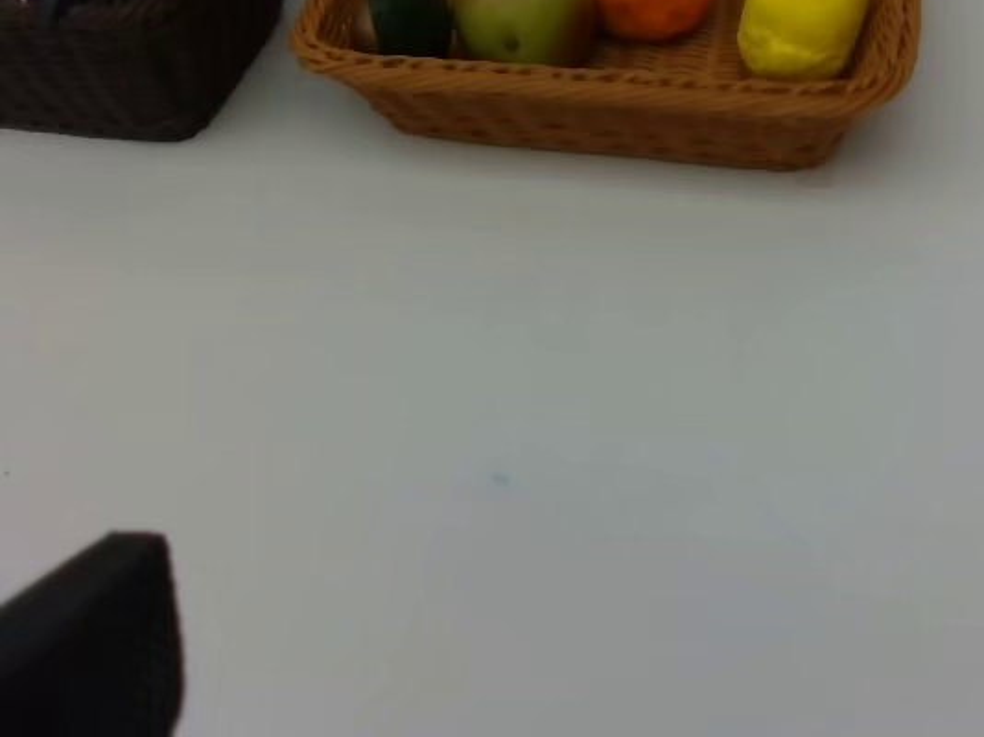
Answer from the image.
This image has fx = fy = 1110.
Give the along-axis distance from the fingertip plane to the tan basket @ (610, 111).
16.4 in
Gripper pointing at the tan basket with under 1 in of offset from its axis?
nope
